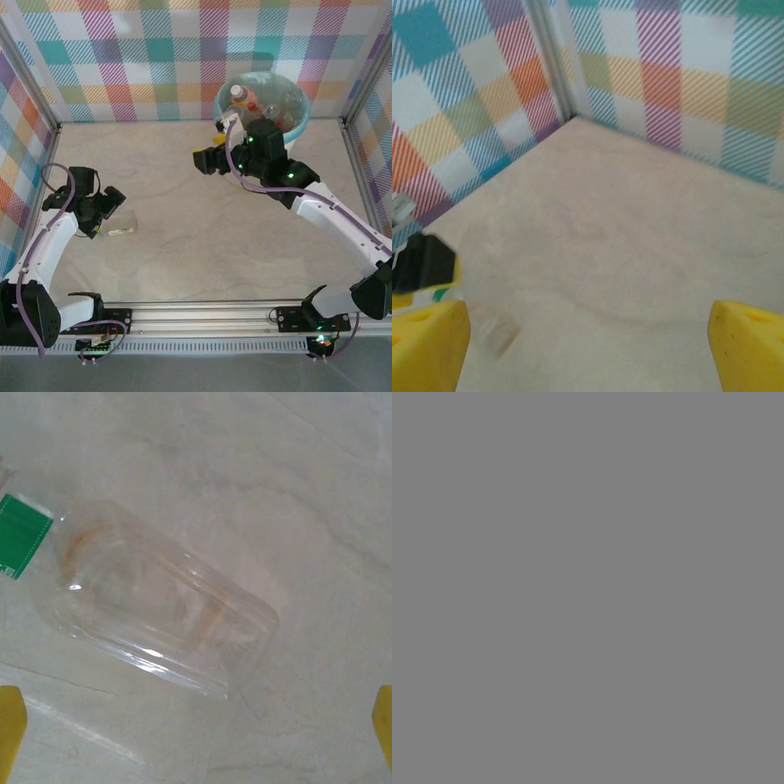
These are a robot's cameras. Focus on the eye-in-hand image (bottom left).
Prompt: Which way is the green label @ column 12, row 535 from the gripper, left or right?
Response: left

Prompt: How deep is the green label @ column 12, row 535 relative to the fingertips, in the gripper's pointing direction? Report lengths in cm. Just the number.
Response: 4.9

